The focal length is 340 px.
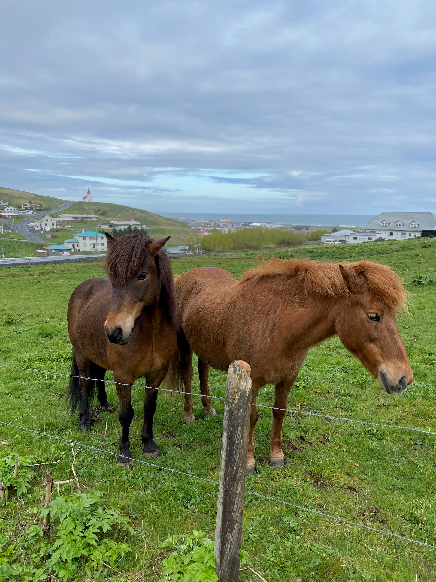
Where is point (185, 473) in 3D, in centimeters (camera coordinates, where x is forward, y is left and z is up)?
(348, 34, -188)

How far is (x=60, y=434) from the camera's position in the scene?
4.76m

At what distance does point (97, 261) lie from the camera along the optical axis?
128 feet

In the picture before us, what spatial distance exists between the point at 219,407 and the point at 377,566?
325cm

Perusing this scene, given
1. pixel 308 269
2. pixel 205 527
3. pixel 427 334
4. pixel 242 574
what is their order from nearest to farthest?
pixel 242 574 < pixel 205 527 < pixel 308 269 < pixel 427 334

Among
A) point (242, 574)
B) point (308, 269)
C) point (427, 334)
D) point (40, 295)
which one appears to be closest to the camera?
point (242, 574)

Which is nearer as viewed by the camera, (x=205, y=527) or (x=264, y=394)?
(x=205, y=527)

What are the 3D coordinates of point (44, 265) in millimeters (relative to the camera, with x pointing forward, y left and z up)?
(32875, 16947, 2482)

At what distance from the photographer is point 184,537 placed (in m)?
2.94

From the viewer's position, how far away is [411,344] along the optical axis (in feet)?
26.2

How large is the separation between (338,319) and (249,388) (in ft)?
5.50

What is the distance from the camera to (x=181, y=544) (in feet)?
9.50

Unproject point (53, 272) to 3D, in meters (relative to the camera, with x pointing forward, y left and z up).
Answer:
(27.75, 13.57, 1.49)

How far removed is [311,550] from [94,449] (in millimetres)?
2702

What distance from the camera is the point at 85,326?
15.4 feet

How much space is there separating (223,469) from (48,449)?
3.15 meters

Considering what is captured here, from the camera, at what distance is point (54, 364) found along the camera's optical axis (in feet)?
24.6

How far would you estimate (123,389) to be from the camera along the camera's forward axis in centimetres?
404

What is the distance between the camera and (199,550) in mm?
2387

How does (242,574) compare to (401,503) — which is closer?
(242,574)

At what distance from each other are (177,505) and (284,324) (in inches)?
83.2

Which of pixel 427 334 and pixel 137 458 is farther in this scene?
pixel 427 334

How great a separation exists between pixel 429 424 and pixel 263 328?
3024mm
